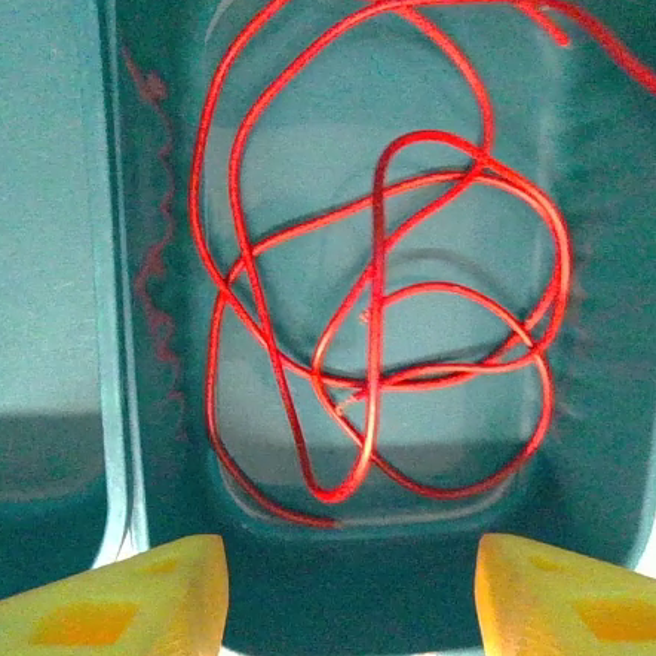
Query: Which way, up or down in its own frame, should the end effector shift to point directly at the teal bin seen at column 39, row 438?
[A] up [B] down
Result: B
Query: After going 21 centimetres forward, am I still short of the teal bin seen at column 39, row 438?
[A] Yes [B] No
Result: B
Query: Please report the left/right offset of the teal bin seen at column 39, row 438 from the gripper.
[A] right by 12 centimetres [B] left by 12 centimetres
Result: B
